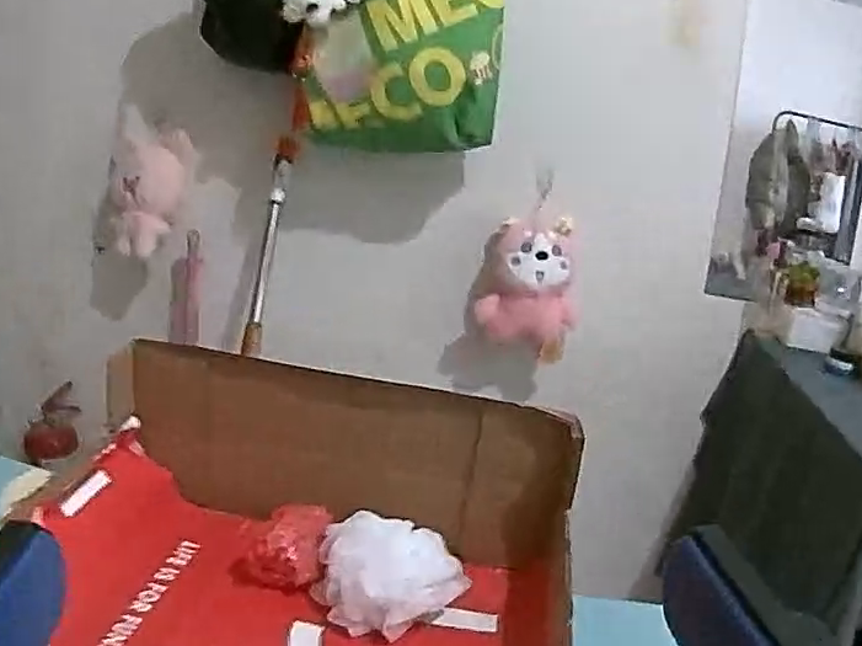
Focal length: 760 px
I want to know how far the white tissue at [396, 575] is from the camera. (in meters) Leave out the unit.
0.472

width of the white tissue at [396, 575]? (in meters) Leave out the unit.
0.089

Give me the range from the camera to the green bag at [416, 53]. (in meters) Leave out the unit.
1.131

